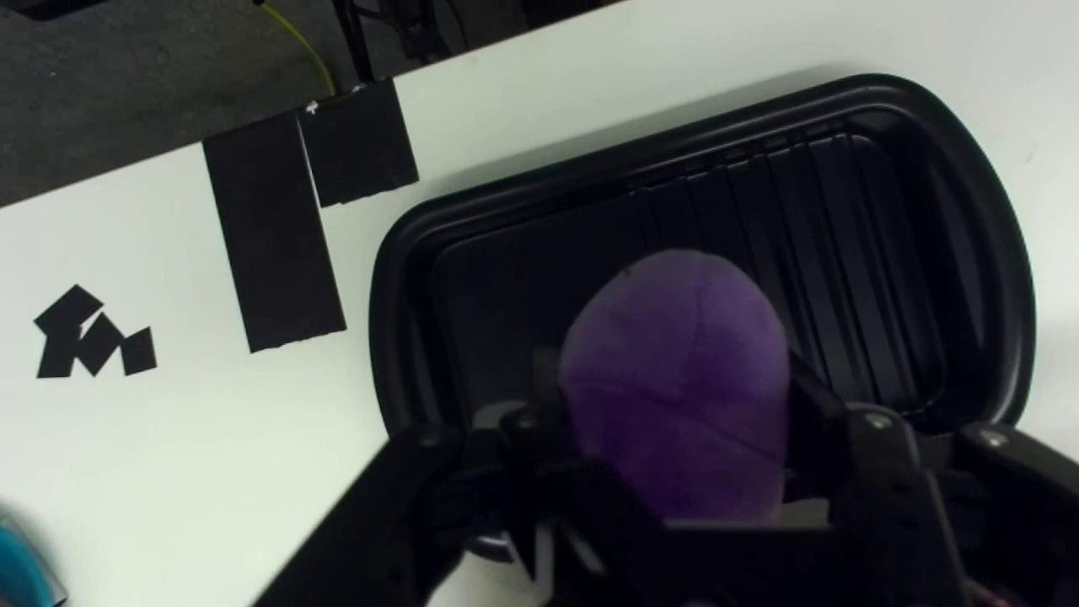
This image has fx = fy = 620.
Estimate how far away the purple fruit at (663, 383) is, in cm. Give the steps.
Physical span ≈ 5.4 cm
Edges: (559, 381), (788, 387)
Apparent span = sqrt((788 - 559)^2 + (387 - 381)^2) = 229 px
Depth = focal length * physical span / apparent span = 620 * 5.4 / 229 = 14.6 cm
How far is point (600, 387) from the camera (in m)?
0.144
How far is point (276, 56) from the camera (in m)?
1.152
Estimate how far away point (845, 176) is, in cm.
25.9
